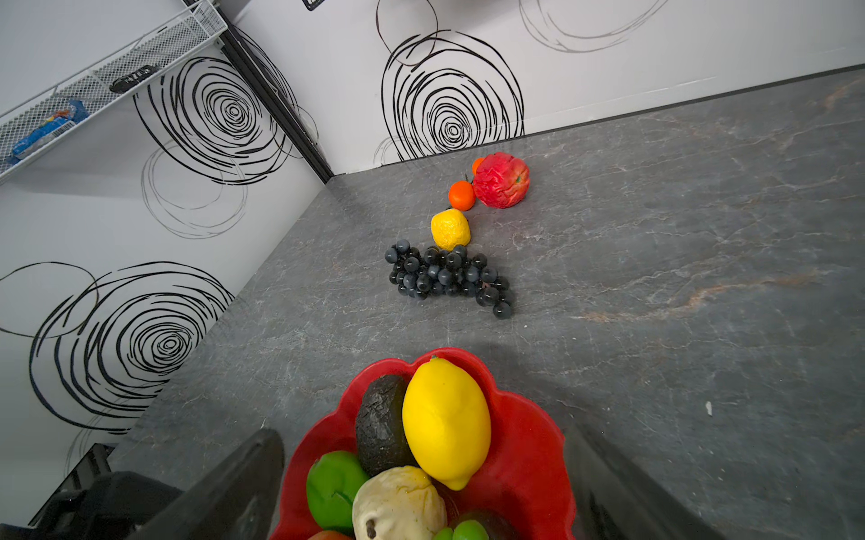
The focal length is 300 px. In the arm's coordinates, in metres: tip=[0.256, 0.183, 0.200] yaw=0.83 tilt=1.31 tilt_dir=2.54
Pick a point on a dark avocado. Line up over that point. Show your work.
Dark avocado: at (383, 445)
Spot straight below the gripper: (541, 529)
Offset right in the picture ~ -0.107 m
Offset up in the picture ~ 0.054 m
Picture right, in the arm's axes = (cos(yaw), sin(yaw)) = (cos(0.83), sin(0.83)) = (0.675, 0.738)
Picture up, in the arm's axes = (-sin(yaw), cos(yaw)) = (-0.738, 0.675)
Move = offset right * picture right + offset up * picture up = -0.107 * (0.675, 0.738) + 0.054 * (-0.738, 0.675) = (-0.112, -0.043) m
Goal = tip + move = (0.256, 0.183) + (-0.112, -0.043) = (0.144, 0.140) m
Length of the move = sqrt((-0.112)**2 + (-0.043)**2) = 0.120 m
Lined up already (within 0.02 m)? 0.120 >= 0.02, so no
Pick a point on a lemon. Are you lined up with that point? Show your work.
Lemon: at (446, 411)
Spot straight below the gripper: (541, 529)
Offset right in the picture ~ -0.043 m
Offset up in the picture ~ 0.061 m
Picture right, in the arm's axes = (cos(yaw), sin(yaw)) = (cos(0.83), sin(0.83)) = (0.675, 0.738)
Picture up, in the arm's axes = (-sin(yaw), cos(yaw)) = (-0.738, 0.675)
Move = offset right * picture right + offset up * picture up = -0.043 * (0.675, 0.738) + 0.061 * (-0.738, 0.675) = (-0.074, 0.009) m
Goal = tip + move = (0.256, 0.183) + (-0.074, 0.009) = (0.182, 0.192) m
Length of the move = sqrt((-0.074)**2 + 0.009**2) = 0.075 m
Lined up (within 0.02 m)? 0.075 >= 0.02, so no
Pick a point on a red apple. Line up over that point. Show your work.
Red apple: at (503, 171)
Spot straight below the gripper: (541, 529)
Offset right in the picture ~ 0.050 m, after correcting for the viewing angle (in raw pixels, the point is left of the landing spot)
Offset up in the picture ~ 0.336 m
Picture right, in the arm's axes = (cos(yaw), sin(yaw)) = (cos(0.83), sin(0.83)) = (0.675, 0.738)
Picture up, in the arm's axes = (-sin(yaw), cos(yaw)) = (-0.738, 0.675)
Move = offset right * picture right + offset up * picture up = 0.050 * (0.675, 0.738) + 0.336 * (-0.738, 0.675) = (-0.214, 0.264) m
Goal = tip + move = (0.256, 0.183) + (-0.214, 0.264) = (0.042, 0.447) m
Length of the move = sqrt((-0.214)**2 + 0.264**2) = 0.340 m
Lined up already (within 0.02 m)? 0.340 >= 0.02, so no
